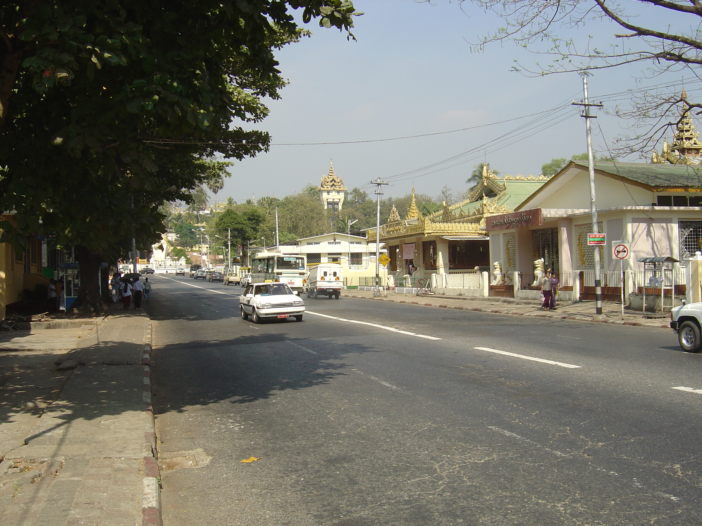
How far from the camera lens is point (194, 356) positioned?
1345cm

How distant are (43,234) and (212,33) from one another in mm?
3389

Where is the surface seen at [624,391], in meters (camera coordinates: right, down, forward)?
(3.78, 1.77, 8.18)

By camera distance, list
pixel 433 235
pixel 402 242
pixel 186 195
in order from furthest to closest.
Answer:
1. pixel 402 242
2. pixel 433 235
3. pixel 186 195

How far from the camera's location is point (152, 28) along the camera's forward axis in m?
6.41

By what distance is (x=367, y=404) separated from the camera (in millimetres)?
7957

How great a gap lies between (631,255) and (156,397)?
2152cm

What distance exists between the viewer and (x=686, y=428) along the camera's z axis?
20.5ft

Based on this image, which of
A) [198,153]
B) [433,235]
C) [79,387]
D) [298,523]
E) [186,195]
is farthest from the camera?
[433,235]

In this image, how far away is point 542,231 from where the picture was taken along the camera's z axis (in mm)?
31891

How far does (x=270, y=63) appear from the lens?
288 inches

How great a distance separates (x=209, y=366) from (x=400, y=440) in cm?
660

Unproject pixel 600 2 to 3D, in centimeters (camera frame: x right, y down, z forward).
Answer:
(610, -638, 1449)

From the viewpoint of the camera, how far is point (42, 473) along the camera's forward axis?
525 centimetres

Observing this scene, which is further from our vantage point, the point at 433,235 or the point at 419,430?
the point at 433,235

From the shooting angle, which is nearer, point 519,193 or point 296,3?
point 296,3

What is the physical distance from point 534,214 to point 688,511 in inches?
993

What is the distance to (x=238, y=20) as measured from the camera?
6.94m

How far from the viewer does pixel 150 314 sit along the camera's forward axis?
27.0 metres

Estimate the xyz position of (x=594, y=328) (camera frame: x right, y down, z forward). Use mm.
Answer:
(7267, 1957, 17656)

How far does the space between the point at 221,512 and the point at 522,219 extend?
27.4 metres

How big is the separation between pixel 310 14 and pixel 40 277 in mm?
23962

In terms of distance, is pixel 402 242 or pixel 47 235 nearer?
pixel 47 235
